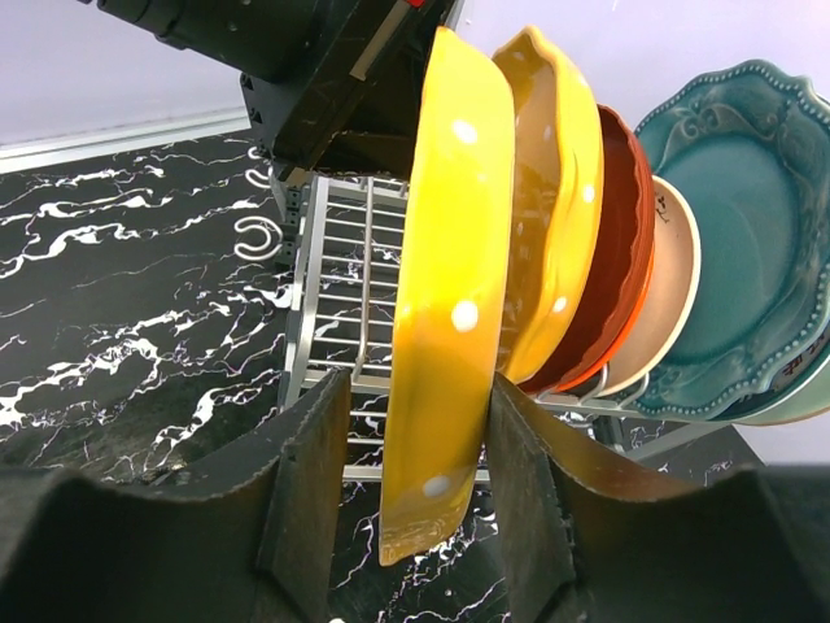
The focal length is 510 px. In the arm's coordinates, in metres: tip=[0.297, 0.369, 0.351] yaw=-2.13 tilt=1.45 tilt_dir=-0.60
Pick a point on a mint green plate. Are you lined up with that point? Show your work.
Mint green plate: pixel (804, 404)
Spot straight below the gripper: (414, 383)
Offset right in the image ≈ 0.224 m
Offset up in the image ≈ 0.039 m, ignoring height (the point only appears below the landing spot because of the viewpoint)
Image right, in the arm's axes = (cos(yaw), sin(yaw)) = (cos(-2.13), sin(-2.13)) = (-0.531, -0.848)
Image up, in the arm's axes = (-sin(yaw), cos(yaw)) = (0.848, -0.531)
Move = offset right × image right + offset up × image up = 0.224 × (-0.531, -0.848) + 0.039 × (0.848, -0.531) = (-0.086, -0.211) m
Target = tip + move = (0.297, 0.369) + (-0.086, -0.211) = (0.211, 0.158) m
Distance to move = √((-0.086)² + (-0.211)²) = 0.228 m
Lined up (within 0.02 m)? 0.228 ≥ 0.02, so no
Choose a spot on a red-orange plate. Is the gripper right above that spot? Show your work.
Red-orange plate: pixel (623, 260)
Spot straight below the gripper: (414, 383)
Offset right in the image ≈ 0.103 m
Offset up in the image ≈ 0.082 m
Image right, in the arm's axes = (cos(yaw), sin(yaw)) = (cos(-2.13), sin(-2.13)) = (-0.531, -0.848)
Image up, in the arm's axes = (-sin(yaw), cos(yaw)) = (0.848, -0.531)
Move = offset right × image right + offset up × image up = 0.103 × (-0.531, -0.848) + 0.082 × (0.848, -0.531) = (0.015, -0.131) m
Target = tip + move = (0.297, 0.369) + (0.015, -0.131) = (0.312, 0.238) m
Distance to move = √(0.015² + (-0.131)²) = 0.132 m
Lined up (within 0.02 m)? 0.132 ≥ 0.02, so no
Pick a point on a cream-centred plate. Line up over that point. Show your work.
Cream-centred plate: pixel (668, 287)
Spot straight below the gripper: (414, 383)
Offset right in the image ≈ 0.156 m
Offset up in the image ≈ 0.098 m
Image right, in the arm's axes = (cos(yaw), sin(yaw)) = (cos(-2.13), sin(-2.13)) = (-0.531, -0.848)
Image up, in the arm's axes = (-sin(yaw), cos(yaw)) = (0.848, -0.531)
Move = offset right × image right + offset up × image up = 0.156 × (-0.531, -0.848) + 0.098 × (0.848, -0.531) = (0.000, -0.184) m
Target = tip + move = (0.297, 0.369) + (0.000, -0.184) = (0.297, 0.185) m
Distance to move = √(0.000² + (-0.184)²) = 0.184 m
Lined up before the move (within 0.02 m)? 0.184 ≥ 0.02, so no
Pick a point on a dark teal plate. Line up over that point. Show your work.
Dark teal plate: pixel (752, 234)
Spot straight below the gripper: (414, 383)
Offset right in the image ≈ 0.188 m
Offset up in the image ≈ 0.116 m
Image right, in the arm's axes = (cos(yaw), sin(yaw)) = (cos(-2.13), sin(-2.13)) = (-0.531, -0.848)
Image up, in the arm's axes = (-sin(yaw), cos(yaw)) = (0.848, -0.531)
Move = offset right × image right + offset up × image up = 0.188 × (-0.531, -0.848) + 0.116 × (0.848, -0.531) = (-0.001, -0.221) m
Target = tip + move = (0.297, 0.369) + (-0.001, -0.221) = (0.296, 0.148) m
Distance to move = √((-0.001)² + (-0.221)²) = 0.221 m
Lined up before the move (within 0.02 m)? 0.221 ≥ 0.02, so no
